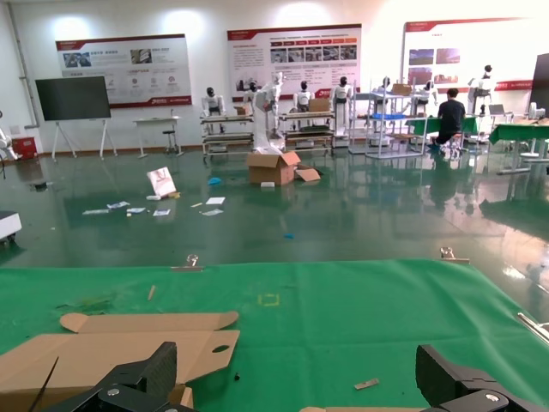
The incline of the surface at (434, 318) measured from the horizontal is 0 degrees.
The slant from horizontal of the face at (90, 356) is 16 degrees.
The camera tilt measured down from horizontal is 17 degrees.
